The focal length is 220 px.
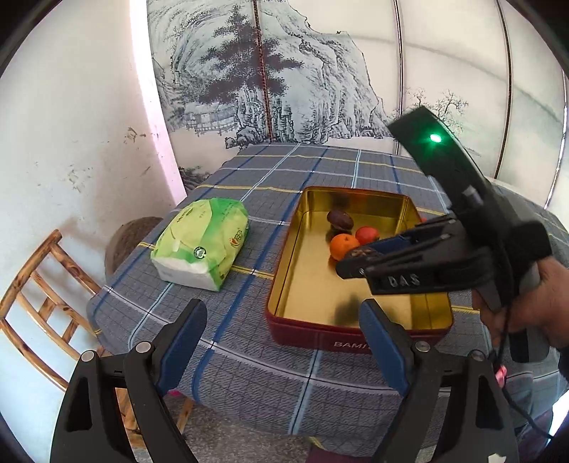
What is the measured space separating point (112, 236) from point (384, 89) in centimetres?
119.3

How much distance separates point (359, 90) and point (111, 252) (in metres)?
1.10

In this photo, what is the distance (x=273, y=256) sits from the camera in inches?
11.64

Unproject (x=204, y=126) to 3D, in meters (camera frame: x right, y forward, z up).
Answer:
(-0.328, 0.783, 0.481)

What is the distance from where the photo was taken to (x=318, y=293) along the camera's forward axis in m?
0.24

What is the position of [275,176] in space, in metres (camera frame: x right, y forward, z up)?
(-0.019, 0.499, 0.153)

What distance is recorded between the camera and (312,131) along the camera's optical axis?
736mm

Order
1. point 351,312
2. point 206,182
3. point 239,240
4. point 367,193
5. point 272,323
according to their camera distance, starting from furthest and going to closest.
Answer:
point 206,182 → point 367,193 → point 239,240 → point 351,312 → point 272,323

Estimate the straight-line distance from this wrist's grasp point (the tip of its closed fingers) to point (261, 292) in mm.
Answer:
125

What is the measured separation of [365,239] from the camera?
0.27 metres

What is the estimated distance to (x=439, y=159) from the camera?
0.09 metres

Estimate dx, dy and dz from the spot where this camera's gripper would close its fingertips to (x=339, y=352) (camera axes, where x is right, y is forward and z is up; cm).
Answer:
(5.4, 5.5, -7.0)

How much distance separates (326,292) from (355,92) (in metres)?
0.71

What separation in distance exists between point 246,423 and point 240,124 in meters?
0.89

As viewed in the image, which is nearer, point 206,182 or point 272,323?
point 272,323

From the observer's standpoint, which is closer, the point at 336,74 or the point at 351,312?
the point at 351,312

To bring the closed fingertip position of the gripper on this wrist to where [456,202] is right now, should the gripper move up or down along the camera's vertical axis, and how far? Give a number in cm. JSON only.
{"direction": "up", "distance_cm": 5.5}

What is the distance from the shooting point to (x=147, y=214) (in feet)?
2.93

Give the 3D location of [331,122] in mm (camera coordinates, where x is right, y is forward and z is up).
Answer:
(175, 700, 435)

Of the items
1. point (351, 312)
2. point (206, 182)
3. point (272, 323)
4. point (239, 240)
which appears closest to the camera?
point (272, 323)

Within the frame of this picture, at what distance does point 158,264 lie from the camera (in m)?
0.24

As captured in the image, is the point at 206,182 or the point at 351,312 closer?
the point at 351,312

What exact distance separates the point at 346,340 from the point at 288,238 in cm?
13.3

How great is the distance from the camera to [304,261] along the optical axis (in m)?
0.28

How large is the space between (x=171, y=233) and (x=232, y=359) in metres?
0.17

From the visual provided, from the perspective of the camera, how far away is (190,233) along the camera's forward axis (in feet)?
0.82

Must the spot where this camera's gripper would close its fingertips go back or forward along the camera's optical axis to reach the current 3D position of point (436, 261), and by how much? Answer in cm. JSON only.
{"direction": "back", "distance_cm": 3.7}
